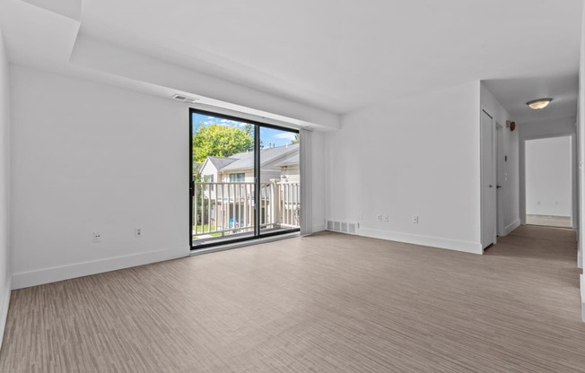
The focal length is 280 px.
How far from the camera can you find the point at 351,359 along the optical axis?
1536 millimetres

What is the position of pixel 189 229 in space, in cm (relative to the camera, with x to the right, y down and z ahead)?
(-145, 61, 388)

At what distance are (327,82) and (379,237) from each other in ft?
9.37

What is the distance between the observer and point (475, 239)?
3.91m

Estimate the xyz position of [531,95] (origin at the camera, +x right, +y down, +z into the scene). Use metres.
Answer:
(3.92, -1.49, 4.51)

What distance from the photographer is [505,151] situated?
5.40m

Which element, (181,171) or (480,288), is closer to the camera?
(480,288)

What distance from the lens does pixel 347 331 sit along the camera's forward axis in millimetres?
1836

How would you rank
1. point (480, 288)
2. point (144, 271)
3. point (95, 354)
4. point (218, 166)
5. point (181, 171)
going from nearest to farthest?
point (95, 354), point (480, 288), point (144, 271), point (181, 171), point (218, 166)

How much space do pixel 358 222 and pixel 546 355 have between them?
3825mm

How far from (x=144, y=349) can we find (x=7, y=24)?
2.52 m

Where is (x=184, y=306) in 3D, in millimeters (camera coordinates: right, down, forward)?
(-879, 973, 2238)

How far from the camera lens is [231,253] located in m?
4.02

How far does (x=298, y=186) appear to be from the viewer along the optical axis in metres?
6.04

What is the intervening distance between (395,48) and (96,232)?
385cm

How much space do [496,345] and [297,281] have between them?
65.1 inches

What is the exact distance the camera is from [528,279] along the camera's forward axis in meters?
2.81

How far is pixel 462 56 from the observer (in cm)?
315

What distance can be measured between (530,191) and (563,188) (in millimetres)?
710

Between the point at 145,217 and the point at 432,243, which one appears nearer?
the point at 145,217

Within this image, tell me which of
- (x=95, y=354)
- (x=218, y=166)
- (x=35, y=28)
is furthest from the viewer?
(x=218, y=166)

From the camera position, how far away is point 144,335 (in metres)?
1.79

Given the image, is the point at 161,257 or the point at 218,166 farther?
the point at 218,166
